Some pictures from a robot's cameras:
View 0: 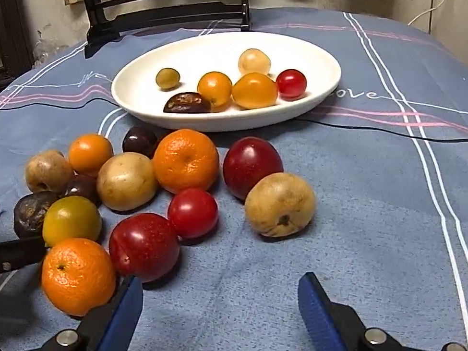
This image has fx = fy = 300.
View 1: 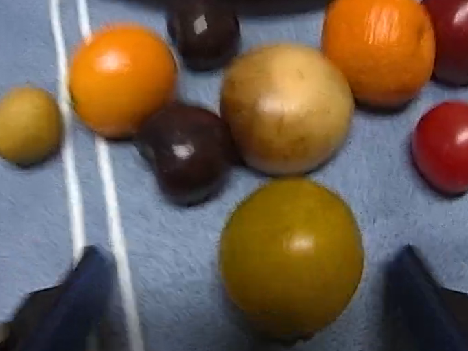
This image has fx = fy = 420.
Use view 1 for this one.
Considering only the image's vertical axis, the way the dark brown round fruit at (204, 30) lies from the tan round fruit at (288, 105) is up.
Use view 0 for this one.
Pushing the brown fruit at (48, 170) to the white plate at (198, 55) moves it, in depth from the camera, farther
